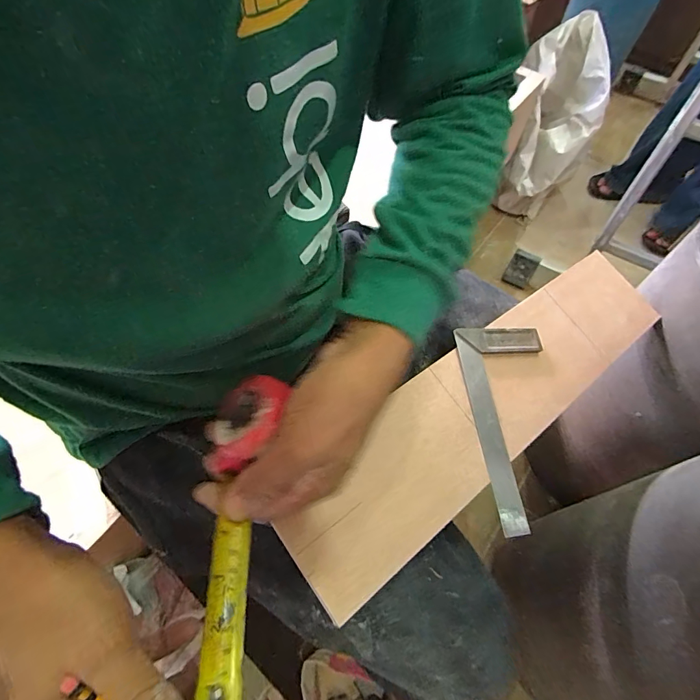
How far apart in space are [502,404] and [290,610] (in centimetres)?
27.3

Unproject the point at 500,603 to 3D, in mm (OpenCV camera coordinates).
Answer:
(129, 218, 362)

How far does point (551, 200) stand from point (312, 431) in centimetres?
142.3

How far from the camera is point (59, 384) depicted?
321 millimetres

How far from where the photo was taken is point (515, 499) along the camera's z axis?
0.388m

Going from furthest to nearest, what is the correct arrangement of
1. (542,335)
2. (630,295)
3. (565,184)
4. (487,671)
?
(565,184) > (630,295) > (542,335) > (487,671)

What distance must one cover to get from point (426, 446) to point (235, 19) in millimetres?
333

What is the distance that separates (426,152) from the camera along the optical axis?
1.049 ft

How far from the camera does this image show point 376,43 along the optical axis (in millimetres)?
271

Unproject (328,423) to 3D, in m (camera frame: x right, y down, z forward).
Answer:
(-0.013, 0.043, 0.251)

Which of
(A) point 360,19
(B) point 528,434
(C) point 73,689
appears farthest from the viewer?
(B) point 528,434

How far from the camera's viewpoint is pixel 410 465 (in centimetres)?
37.5

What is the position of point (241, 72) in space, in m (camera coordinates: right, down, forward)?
(-0.056, -0.143, 0.218)

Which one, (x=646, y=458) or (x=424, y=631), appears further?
(x=646, y=458)

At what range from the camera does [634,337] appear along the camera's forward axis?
51.7 centimetres

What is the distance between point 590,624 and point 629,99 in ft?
6.341

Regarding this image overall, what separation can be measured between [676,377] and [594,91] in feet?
2.686

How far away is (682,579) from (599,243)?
84.5 centimetres

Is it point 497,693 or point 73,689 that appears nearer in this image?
point 73,689

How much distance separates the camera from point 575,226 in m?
1.289

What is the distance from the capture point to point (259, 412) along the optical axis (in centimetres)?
27.4

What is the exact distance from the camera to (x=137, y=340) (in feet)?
0.886

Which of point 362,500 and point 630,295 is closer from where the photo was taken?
point 362,500
